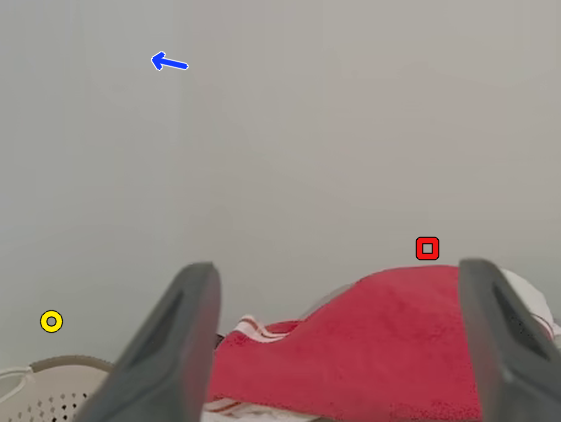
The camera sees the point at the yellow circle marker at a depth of 85.4 cm.
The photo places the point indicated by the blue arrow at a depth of 88.5 cm.
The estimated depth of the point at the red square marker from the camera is 77.0 cm.
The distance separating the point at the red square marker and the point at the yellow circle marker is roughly 51.2 cm.
